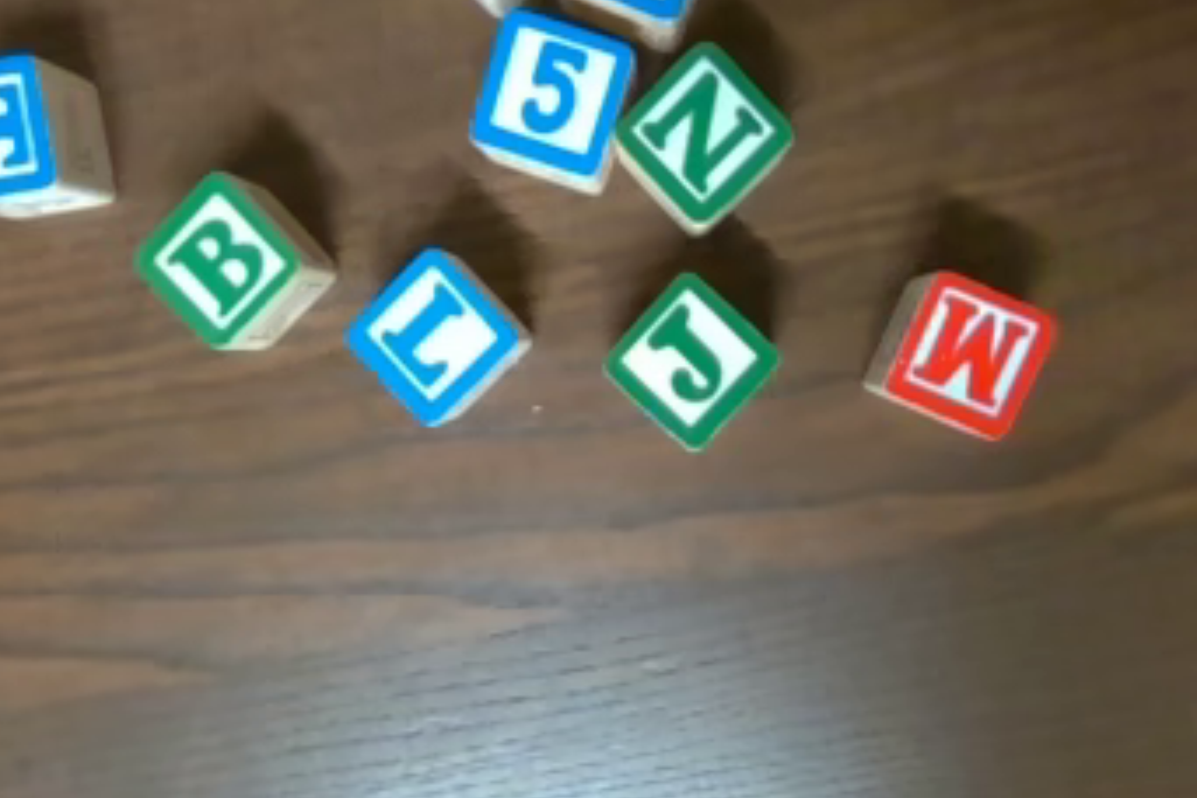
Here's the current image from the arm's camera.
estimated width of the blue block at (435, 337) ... 3 cm
